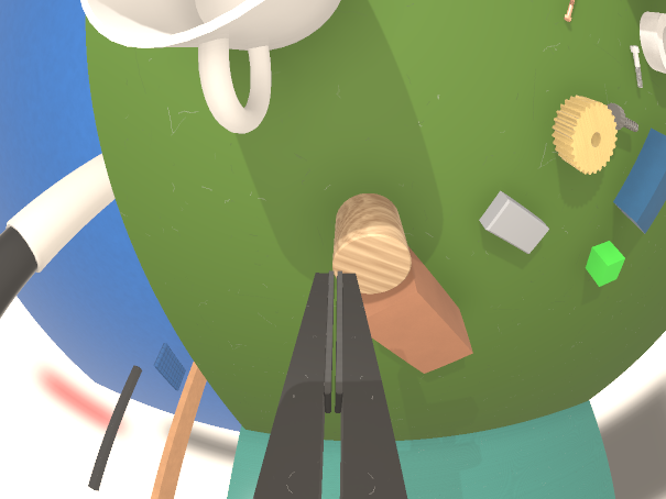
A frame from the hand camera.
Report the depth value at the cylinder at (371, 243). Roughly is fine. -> 14 cm.
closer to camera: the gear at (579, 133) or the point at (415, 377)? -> The gear at (579, 133).
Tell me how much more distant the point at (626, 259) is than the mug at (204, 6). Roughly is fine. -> 9 cm.
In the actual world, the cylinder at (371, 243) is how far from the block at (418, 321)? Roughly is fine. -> 7 cm.
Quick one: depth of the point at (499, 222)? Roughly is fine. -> 16 cm.
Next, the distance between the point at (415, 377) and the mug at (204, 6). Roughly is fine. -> 42 cm.
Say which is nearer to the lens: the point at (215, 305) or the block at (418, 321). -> The block at (418, 321).
